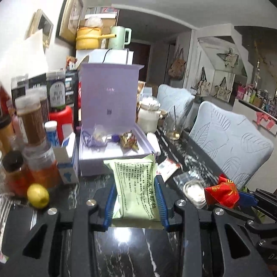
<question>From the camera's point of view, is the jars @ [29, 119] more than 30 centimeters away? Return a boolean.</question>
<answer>false</answer>
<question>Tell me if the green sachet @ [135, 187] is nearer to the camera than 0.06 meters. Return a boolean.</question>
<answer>false</answer>
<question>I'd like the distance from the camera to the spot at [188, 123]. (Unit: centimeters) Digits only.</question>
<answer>227.0</answer>
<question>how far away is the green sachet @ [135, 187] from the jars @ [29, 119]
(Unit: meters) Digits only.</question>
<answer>0.240</answer>
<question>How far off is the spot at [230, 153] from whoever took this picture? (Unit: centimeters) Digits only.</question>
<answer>45.8</answer>
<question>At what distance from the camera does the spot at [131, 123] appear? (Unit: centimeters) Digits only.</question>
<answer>54.8</answer>
